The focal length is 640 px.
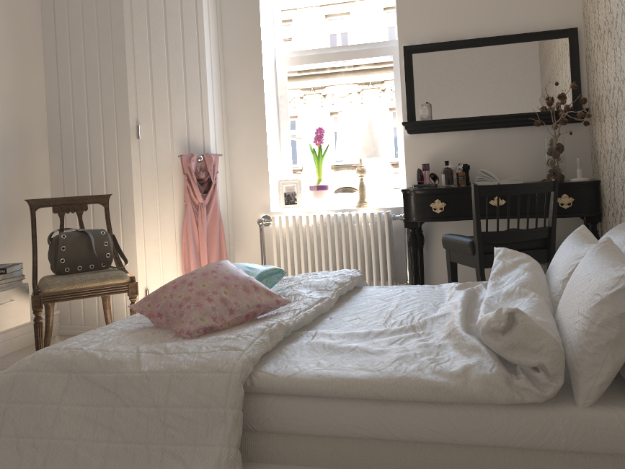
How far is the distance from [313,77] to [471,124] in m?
1.22

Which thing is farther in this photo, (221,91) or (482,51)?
(221,91)

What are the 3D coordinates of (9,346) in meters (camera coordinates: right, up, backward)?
(-1.76, -0.64, -3.82)

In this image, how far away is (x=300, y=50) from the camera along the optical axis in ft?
14.8

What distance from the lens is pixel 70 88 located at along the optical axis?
13.2 feet

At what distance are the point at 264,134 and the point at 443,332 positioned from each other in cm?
284

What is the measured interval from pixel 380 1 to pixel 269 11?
2.62ft

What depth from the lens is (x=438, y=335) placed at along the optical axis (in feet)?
5.83

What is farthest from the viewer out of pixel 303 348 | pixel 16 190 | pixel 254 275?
pixel 16 190

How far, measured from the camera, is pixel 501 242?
9.98 feet

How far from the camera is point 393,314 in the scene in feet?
6.91

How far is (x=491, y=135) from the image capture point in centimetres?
392

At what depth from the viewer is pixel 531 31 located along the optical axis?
3.78 metres

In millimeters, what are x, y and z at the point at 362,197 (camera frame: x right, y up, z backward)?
(335, 250, -4273)

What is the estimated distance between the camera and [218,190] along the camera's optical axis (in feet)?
14.1

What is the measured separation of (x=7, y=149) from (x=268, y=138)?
1630mm

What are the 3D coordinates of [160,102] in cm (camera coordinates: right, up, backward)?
(-97, 84, -401)

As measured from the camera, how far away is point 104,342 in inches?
73.3

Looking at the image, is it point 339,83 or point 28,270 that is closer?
point 28,270

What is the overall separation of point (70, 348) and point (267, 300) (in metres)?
0.57

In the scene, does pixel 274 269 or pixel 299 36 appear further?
pixel 299 36

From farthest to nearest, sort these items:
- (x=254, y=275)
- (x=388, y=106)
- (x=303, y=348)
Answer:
(x=388, y=106)
(x=254, y=275)
(x=303, y=348)

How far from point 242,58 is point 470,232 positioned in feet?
6.39
